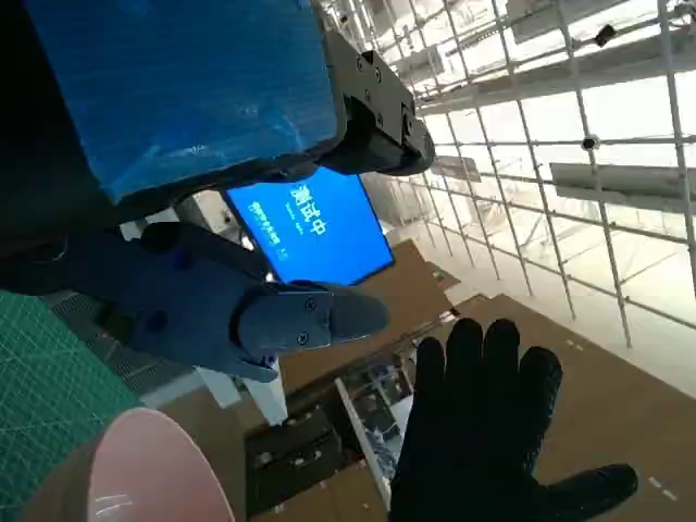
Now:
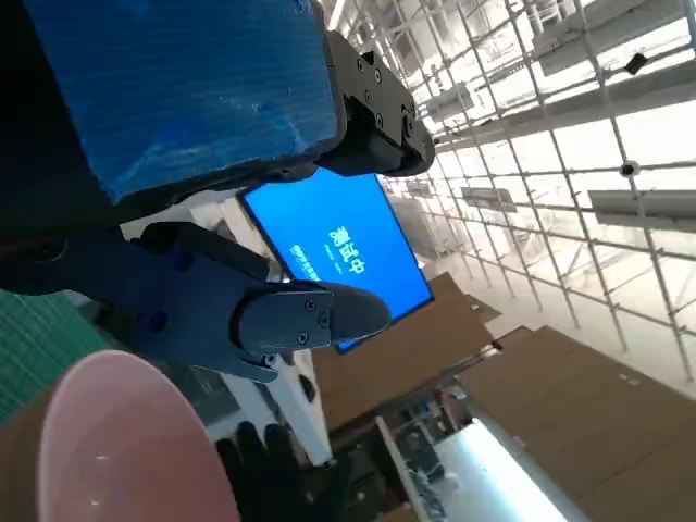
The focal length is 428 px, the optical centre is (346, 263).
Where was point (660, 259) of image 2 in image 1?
[612, 232]
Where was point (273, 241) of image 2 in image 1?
[233, 201]
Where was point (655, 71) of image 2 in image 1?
[622, 44]
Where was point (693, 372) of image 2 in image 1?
[632, 339]
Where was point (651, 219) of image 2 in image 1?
[607, 193]
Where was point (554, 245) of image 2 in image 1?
[514, 215]
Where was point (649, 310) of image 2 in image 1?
[598, 281]
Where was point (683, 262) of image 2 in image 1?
[632, 236]
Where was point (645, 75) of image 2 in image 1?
[612, 48]
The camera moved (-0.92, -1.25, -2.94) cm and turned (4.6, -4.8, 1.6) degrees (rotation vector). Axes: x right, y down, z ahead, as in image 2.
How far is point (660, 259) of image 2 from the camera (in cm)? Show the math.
Match in image 1: (612, 232)
Lens distortion: small
Corrected for the turn = (612, 232) rotated by (-4.6, 4.8, -1.6) degrees = (663, 257)
Disparity in x = 663 − 660 = 3 px, too small to triangulate
Depth ≈ 300.3 cm
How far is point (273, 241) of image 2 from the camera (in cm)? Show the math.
Match in image 1: (233, 201)
Lens distortion: small
Corrected for the turn = (233, 201) rotated by (-4.6, 4.8, -1.6) degrees = (270, 239)
Disparity in x = 270 − 273 = -3 px, too small to triangulate
Depth ≈ 120.3 cm
